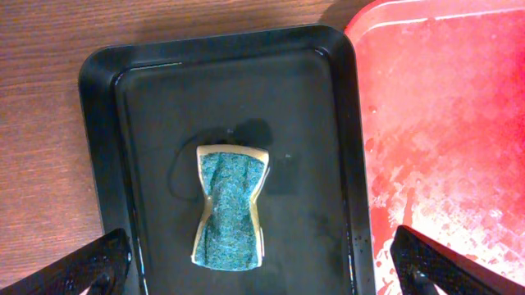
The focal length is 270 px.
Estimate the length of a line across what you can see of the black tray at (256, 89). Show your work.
Actual size ≈ 19.3 cm
Edges: (96, 182), (362, 157)
Apparent size = √((362 - 96)² + (182 - 157)²) = 267 px
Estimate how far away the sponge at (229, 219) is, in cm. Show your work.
Actual size ≈ 9.4 cm
Edges: (227, 269), (233, 145)
Apparent size = √((233 - 227)² + (269 - 145)²) = 124 px
Depth = focal length · actual size / apparent size = 270 · 9.4 / 124 = 20.5 cm
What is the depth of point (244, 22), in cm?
22.1
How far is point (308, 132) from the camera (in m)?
0.223
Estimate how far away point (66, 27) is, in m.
0.218
